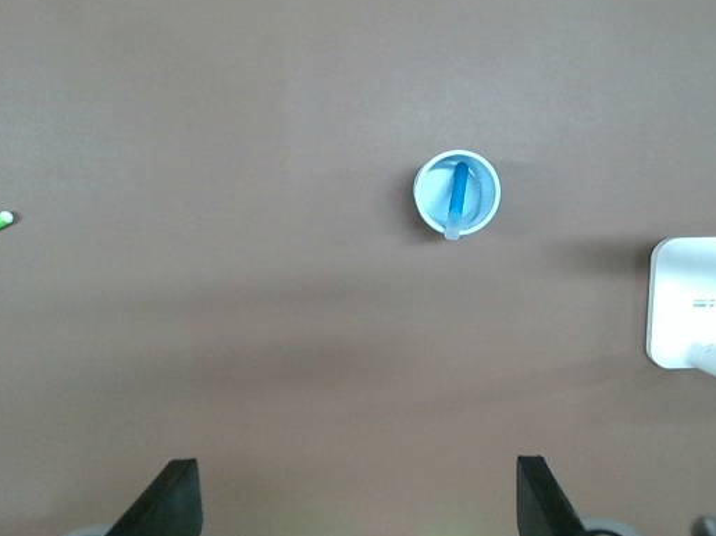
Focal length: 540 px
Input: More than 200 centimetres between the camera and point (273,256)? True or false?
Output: False
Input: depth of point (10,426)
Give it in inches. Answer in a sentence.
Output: Point (10,426) lies at roughly 28.8 inches from the camera.
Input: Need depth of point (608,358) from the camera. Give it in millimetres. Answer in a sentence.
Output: Seen from the camera, point (608,358) lies at a depth of 676 millimetres.
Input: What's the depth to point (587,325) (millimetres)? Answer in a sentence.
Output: In camera coordinates, point (587,325) has a depth of 671 millimetres.
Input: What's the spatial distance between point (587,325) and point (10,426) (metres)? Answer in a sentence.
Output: Measured in 3D, the distance from point (587,325) to point (10,426) is 0.765 metres.
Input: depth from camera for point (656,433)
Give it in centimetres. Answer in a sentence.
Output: Point (656,433) lies at roughly 68.7 centimetres from the camera.
